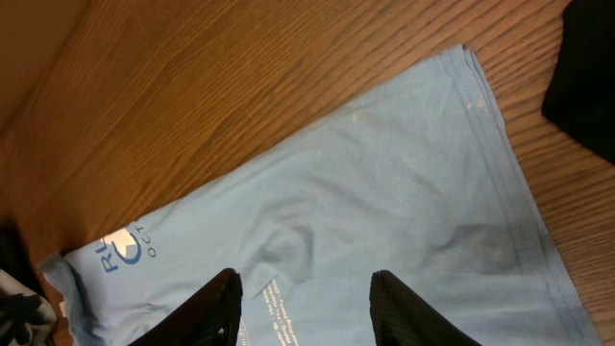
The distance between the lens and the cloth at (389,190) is 27 cm.
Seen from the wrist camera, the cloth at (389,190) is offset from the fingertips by 7 cm right.
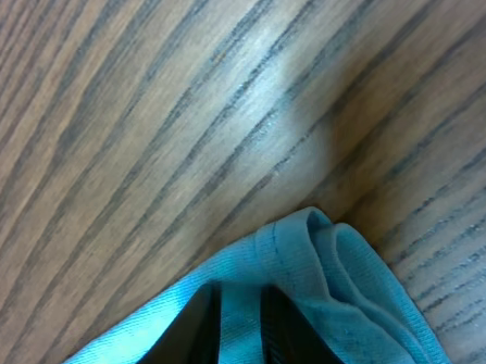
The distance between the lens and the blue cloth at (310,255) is 9 cm.
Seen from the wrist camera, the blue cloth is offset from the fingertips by 2 cm right.
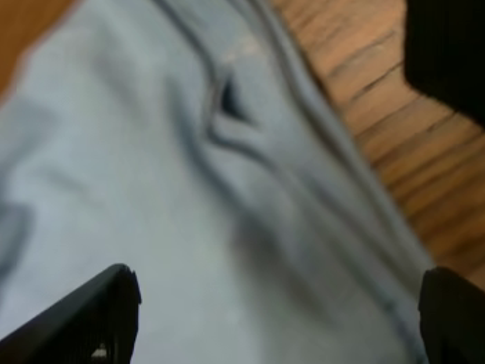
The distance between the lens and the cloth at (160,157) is 15 cm.
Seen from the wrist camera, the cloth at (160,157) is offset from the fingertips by 4 cm left.
